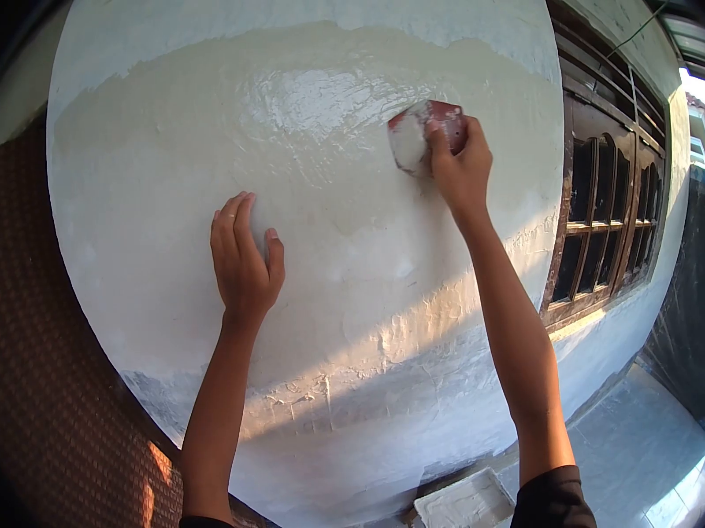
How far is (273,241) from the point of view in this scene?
1.039 ft

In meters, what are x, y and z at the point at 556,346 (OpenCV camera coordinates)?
(0.580, 0.235, 0.581)

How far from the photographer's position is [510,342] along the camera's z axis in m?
0.253

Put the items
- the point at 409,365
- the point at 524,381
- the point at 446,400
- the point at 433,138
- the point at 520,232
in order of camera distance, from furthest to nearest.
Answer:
the point at 446,400, the point at 409,365, the point at 520,232, the point at 433,138, the point at 524,381

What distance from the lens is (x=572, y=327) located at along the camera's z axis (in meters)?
0.603

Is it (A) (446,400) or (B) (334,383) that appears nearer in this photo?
(B) (334,383)

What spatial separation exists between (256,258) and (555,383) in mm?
381

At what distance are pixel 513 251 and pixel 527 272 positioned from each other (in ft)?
0.240

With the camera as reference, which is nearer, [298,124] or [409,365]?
[298,124]

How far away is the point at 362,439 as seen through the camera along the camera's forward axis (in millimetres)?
545

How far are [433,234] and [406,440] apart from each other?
21.82 inches

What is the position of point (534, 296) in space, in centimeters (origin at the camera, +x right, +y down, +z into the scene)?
(38.6, 6.8, 47.9)

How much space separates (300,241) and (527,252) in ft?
1.323

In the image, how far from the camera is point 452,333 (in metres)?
0.458

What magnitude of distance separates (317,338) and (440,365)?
25.8 centimetres

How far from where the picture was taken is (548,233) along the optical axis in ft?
1.394

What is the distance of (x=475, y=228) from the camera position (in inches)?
10.48

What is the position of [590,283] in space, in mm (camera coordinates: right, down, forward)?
(734, 55, 594)

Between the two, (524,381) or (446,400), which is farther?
(446,400)

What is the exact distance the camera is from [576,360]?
2.313 ft

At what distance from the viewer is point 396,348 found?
44.3cm

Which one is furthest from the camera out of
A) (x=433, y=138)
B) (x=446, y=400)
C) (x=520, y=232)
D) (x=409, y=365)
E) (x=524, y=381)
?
(x=446, y=400)

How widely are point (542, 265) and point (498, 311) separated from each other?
0.299m
